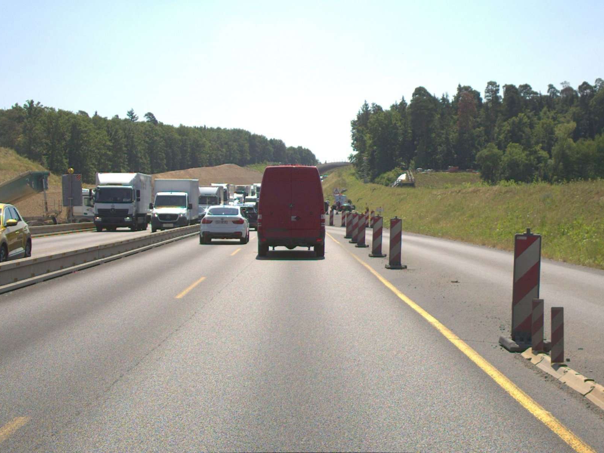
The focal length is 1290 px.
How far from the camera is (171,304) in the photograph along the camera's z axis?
64.2 feet

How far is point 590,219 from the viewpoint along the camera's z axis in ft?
174

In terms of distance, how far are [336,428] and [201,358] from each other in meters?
4.21

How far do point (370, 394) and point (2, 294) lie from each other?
1172 centimetres

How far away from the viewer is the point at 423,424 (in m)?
9.08

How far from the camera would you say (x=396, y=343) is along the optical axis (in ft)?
47.2

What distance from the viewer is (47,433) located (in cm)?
866

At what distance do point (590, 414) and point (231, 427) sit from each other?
9.02ft

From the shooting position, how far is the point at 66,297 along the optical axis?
20.9 metres

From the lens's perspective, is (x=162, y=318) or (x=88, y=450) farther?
(x=162, y=318)

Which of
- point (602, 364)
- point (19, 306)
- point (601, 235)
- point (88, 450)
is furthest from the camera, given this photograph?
point (601, 235)

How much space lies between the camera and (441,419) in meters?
9.31

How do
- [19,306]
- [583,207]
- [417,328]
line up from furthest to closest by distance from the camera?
[583,207]
[19,306]
[417,328]

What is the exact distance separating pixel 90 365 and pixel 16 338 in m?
2.62

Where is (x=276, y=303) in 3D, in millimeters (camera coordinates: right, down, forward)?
(-399, 1178, 19912)

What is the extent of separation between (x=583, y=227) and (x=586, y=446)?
45.8m

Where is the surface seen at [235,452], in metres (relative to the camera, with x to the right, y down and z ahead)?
(-0.42, 1.41, 8.14)

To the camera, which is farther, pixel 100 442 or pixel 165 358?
pixel 165 358

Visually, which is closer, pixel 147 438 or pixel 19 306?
pixel 147 438

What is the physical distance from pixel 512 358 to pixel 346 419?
13.3 feet

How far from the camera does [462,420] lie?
9.34 m

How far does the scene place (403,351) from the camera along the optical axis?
532 inches

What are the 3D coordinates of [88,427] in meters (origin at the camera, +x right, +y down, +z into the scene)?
(-1.47, 1.38, 8.95)
